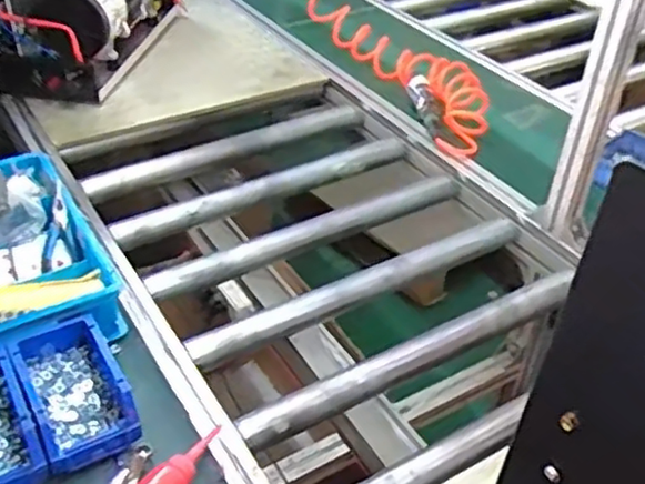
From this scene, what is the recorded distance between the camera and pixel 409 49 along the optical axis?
154.0 centimetres

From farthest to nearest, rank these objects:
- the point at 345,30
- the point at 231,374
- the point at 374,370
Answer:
the point at 231,374 > the point at 345,30 > the point at 374,370

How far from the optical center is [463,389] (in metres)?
1.30

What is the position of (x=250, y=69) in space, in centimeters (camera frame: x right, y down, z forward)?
(-15.4, -36.9, 158.0)

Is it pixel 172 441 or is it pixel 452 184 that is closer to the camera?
pixel 172 441

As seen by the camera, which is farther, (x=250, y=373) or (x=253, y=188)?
(x=250, y=373)

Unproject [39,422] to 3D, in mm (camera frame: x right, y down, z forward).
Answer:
(-292, 186, 759)

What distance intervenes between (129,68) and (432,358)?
891 millimetres

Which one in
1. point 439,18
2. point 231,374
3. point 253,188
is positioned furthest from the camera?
point 439,18

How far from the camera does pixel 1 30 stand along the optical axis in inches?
53.20

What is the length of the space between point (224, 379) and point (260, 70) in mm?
721

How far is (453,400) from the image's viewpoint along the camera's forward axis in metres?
1.30

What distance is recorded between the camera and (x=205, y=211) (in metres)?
1.23

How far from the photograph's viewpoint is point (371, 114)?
1555 mm

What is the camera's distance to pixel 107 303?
35.48 inches

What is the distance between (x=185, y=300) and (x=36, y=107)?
452 mm

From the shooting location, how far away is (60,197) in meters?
1.00

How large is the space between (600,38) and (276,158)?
25.71 inches

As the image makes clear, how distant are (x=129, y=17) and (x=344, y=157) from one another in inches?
22.09

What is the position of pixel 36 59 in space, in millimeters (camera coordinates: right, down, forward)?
(-564, -360, 1437)

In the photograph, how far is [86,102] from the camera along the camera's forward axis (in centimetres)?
138.9

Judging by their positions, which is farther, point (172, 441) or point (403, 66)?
point (403, 66)

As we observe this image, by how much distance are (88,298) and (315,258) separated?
0.59 m
